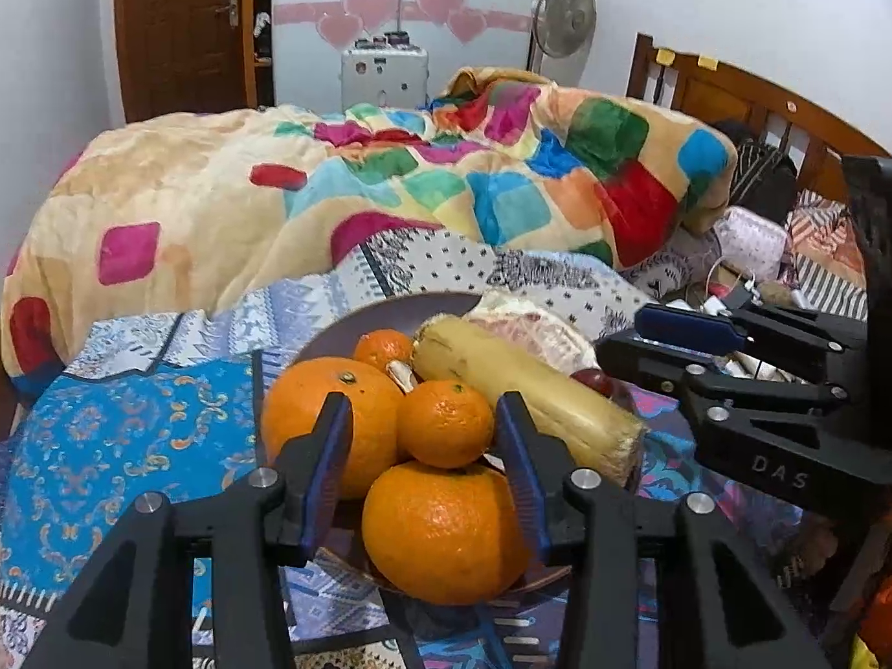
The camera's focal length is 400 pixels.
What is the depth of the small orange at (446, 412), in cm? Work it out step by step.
Physical size ≈ 3.1 cm
Edges: (444, 469), (448, 379)
Apparent size = √((448 − 444)² + (469 − 379)²) = 90 px
Depth = focal length × physical size / apparent size = 400 × 3.1 / 90 = 13.8 cm
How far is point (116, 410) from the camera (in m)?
0.191
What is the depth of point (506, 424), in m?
0.105
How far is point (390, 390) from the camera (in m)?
0.166
